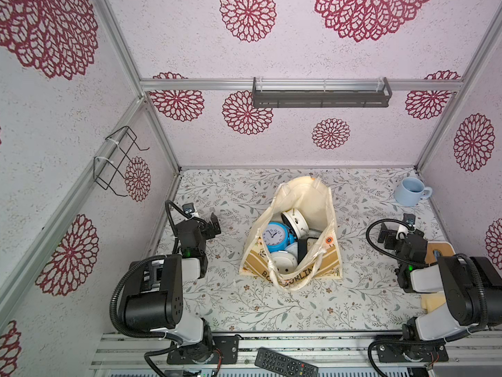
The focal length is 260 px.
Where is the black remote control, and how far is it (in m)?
(265, 358), 0.723 m
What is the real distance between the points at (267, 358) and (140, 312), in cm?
42.8
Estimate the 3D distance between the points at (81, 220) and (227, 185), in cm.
56.0
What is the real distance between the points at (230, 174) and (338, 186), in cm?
50.8
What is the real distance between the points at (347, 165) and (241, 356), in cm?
91.9
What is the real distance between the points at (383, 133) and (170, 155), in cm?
97.5
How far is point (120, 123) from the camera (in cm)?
85.3
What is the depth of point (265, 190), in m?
1.15
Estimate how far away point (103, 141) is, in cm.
78.4
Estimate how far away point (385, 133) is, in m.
1.15
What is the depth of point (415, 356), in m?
0.69
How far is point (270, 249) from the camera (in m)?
0.82
